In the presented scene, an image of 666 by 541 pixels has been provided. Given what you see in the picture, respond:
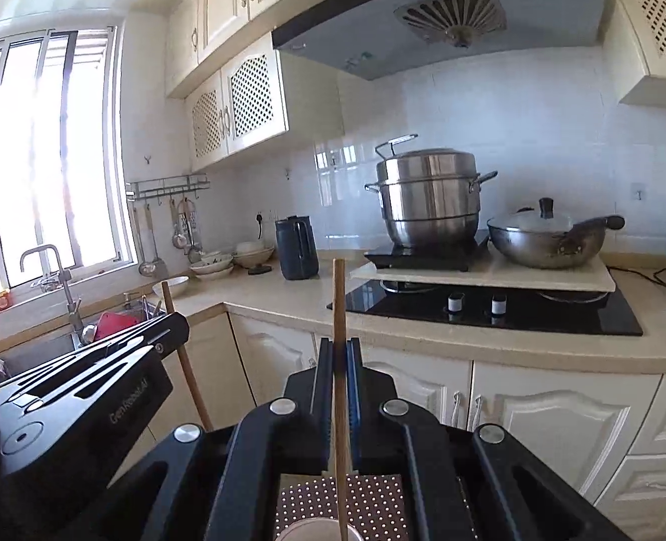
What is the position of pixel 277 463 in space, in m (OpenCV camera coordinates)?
(-0.014, 0.046, 0.062)

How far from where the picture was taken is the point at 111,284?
114.7cm

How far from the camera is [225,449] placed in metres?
0.067

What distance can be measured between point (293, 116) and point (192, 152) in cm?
73.3

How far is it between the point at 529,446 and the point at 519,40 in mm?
1123

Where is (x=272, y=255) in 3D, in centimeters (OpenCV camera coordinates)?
(-32.8, -8.4, 164.0)

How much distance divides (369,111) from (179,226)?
3.441 ft

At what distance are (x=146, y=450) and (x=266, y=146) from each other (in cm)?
122.9

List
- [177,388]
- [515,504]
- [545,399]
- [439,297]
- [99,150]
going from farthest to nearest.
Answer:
[99,150], [177,388], [439,297], [545,399], [515,504]

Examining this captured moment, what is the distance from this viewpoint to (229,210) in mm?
1622

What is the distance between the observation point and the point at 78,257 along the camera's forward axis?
107.7 cm

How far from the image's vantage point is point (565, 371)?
406 millimetres

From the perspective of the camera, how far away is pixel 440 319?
0.625 meters

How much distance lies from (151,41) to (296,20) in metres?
1.182

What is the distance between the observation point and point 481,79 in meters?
0.808

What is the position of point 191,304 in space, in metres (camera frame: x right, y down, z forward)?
(-0.510, 0.122, 1.022)

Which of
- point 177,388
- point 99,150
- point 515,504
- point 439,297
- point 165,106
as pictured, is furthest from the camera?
point 165,106

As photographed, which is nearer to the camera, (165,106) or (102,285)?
(102,285)

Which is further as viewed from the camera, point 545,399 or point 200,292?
point 200,292

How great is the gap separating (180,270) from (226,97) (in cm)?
86.2

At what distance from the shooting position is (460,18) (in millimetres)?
565

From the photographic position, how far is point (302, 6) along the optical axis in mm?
752

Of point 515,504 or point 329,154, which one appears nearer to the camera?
point 515,504
